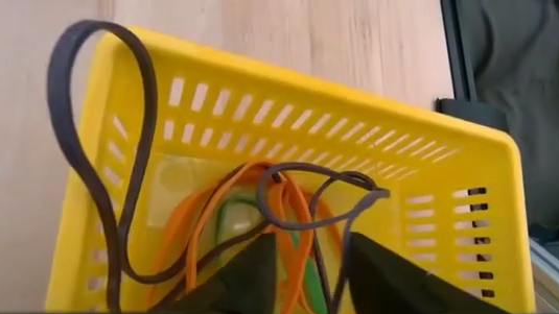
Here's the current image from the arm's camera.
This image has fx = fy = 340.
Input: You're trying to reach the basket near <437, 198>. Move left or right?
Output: Right.
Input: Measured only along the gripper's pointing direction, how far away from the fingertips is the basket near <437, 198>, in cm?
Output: 5.2 centimetres.
